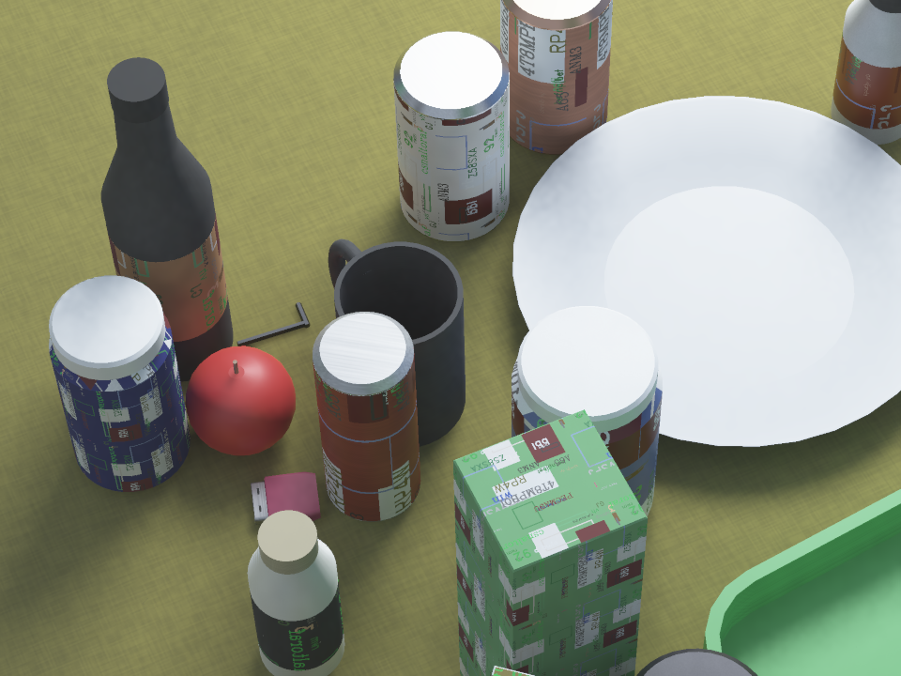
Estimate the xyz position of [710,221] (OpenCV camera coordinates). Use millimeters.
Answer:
(156, -70, 1564)

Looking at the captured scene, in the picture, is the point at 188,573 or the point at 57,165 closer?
the point at 188,573

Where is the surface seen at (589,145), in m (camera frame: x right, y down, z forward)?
(0.084, -0.116, 1.575)

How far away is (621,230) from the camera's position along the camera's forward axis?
5.123 ft

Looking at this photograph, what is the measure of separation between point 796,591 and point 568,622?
213 mm

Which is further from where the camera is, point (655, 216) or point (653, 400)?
point (655, 216)

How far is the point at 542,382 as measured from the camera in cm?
134.5

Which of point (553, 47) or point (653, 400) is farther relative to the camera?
point (553, 47)

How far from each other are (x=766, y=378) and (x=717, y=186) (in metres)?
0.143

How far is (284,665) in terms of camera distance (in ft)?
4.526

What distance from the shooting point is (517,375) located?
1359mm

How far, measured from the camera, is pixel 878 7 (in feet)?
4.990

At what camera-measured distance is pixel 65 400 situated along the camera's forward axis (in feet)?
4.619

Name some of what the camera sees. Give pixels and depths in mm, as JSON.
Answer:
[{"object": "bottle", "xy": [164, 216], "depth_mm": 1390}, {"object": "can", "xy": [452, 135], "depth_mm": 1477}]

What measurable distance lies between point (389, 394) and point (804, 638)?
10.35 inches

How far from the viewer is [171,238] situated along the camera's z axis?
55.12 inches

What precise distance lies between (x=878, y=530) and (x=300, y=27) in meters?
0.510

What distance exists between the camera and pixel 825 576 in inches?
56.03
